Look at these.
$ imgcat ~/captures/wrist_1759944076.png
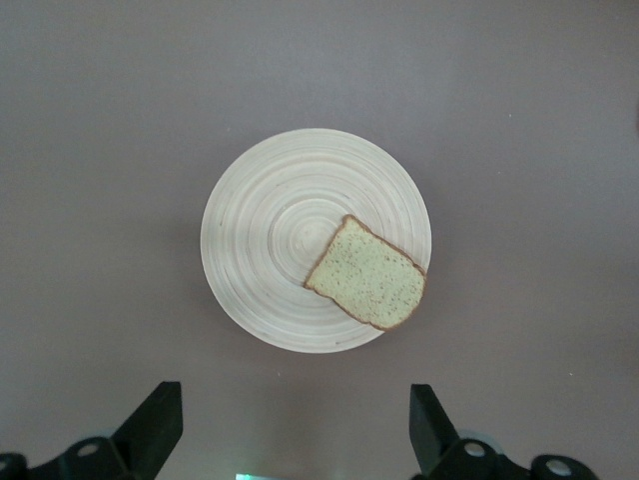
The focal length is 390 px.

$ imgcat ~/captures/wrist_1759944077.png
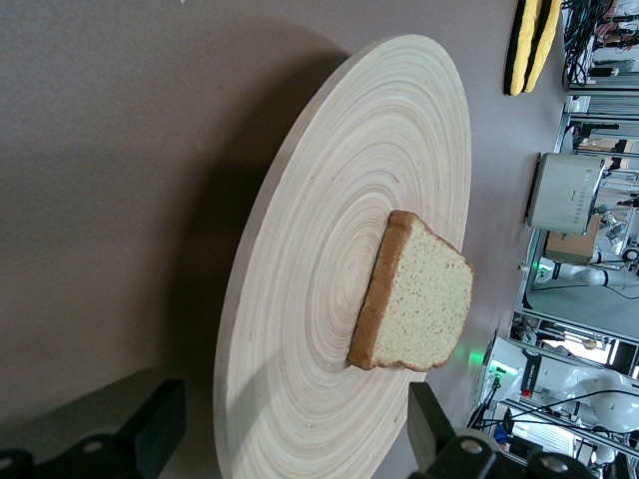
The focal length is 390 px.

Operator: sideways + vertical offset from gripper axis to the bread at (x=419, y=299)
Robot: Right by 8.6 centimetres, up by 0.6 centimetres
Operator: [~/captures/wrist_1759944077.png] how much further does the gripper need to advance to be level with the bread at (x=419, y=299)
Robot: 14.0 centimetres
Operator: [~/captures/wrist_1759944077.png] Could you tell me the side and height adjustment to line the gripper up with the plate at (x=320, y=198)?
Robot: Right by 0.9 centimetres, up by 8.2 centimetres
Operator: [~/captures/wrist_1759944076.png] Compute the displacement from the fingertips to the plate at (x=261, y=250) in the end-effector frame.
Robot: Left by 7.4 centimetres, up by 2.2 centimetres, forward by 36.7 centimetres
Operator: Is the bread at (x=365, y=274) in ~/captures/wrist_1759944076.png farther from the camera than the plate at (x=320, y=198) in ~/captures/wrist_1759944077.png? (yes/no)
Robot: Yes
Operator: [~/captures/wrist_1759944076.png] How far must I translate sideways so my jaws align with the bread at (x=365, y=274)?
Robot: Right by 6.5 centimetres
